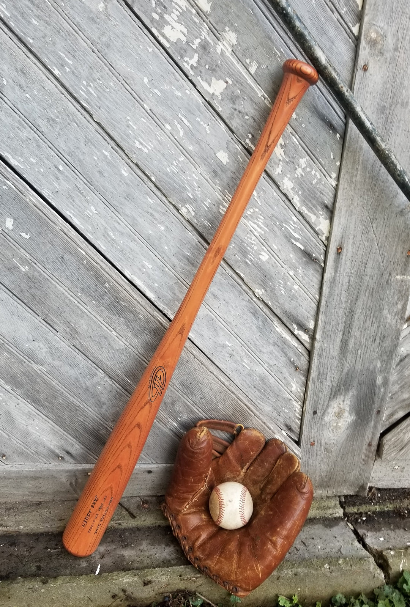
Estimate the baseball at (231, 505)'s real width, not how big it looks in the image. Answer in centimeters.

approximately 7 centimeters

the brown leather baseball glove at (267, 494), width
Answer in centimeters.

approximately 24 centimeters

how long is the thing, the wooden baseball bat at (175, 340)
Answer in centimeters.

approximately 79 centimeters

